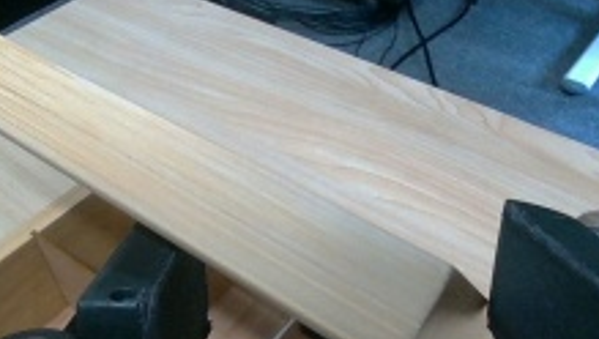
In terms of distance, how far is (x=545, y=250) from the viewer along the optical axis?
8.2cm

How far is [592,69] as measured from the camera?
149.5 cm

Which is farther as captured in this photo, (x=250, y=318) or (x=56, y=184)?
(x=56, y=184)

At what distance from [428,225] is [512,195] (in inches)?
2.78

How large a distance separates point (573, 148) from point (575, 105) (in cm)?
110.6

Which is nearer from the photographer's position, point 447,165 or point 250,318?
point 250,318

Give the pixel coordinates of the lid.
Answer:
[121,148]

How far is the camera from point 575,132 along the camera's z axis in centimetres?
139.2

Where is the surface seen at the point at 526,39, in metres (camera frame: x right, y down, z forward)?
(0.622, -0.352, 1.667)

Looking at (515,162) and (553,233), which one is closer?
(553,233)

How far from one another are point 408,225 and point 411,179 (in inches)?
1.80

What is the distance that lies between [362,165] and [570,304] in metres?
0.373

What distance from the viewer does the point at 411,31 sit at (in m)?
1.703

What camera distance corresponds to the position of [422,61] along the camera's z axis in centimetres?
159.6

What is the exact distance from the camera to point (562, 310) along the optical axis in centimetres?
7.8

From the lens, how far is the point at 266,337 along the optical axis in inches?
13.37

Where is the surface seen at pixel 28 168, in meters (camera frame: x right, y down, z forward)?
(-0.204, -0.001, 0.446)

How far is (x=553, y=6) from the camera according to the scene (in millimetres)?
1790
